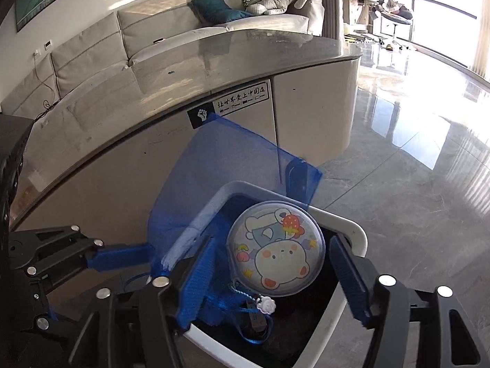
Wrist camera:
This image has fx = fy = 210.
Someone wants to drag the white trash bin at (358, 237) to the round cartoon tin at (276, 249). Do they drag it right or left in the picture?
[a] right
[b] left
b
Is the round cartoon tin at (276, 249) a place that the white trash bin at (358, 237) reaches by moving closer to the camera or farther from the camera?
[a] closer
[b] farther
a
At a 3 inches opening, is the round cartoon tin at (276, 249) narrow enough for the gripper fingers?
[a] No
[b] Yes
b
